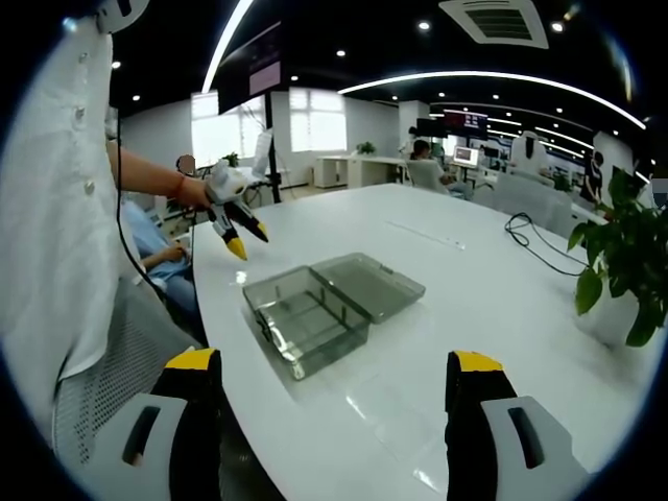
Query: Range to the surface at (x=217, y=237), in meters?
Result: 0.621m
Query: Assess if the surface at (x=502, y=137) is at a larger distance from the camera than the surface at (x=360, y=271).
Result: Yes
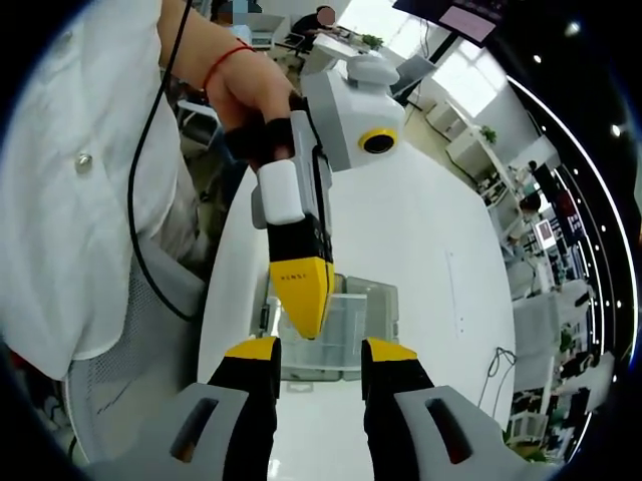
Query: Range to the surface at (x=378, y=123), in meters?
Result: 0.116m
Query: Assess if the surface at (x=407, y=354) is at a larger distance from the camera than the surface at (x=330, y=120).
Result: No
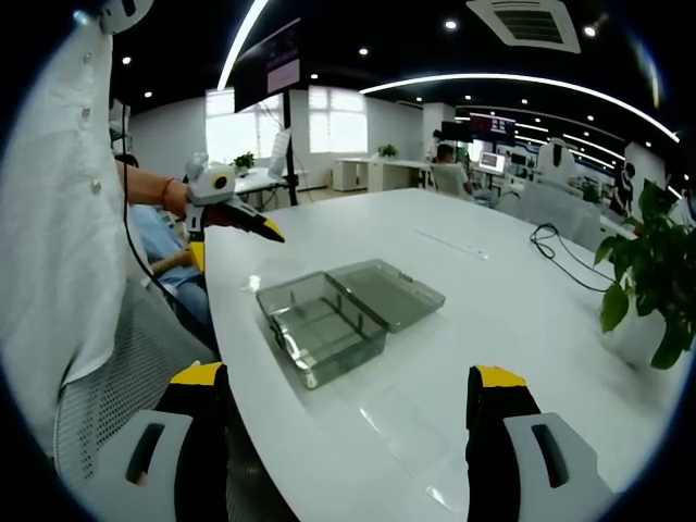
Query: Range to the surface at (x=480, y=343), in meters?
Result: 0.273m
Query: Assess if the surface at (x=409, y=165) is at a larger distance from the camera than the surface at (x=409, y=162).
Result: No
